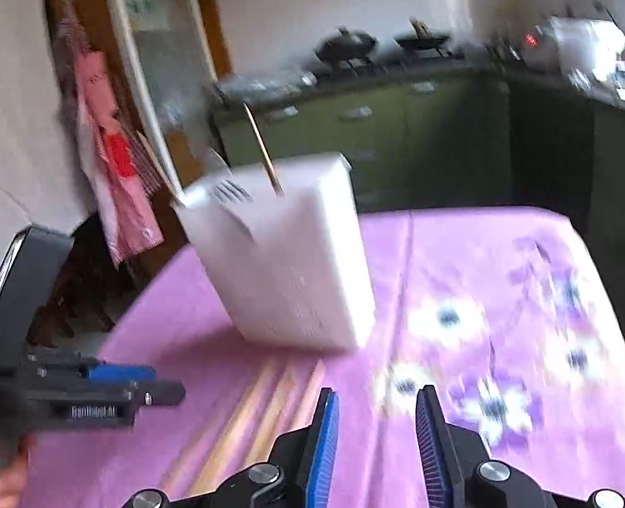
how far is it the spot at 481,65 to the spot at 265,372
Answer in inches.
Estimated: 69.6 inches.
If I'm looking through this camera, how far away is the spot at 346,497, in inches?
It's roughly 8.5 inches from the lens.
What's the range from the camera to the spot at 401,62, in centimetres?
180.4 centimetres, roughly.
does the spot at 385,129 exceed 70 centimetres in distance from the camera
yes
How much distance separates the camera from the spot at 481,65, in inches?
Looks like 60.5 inches.
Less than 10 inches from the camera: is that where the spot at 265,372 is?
no
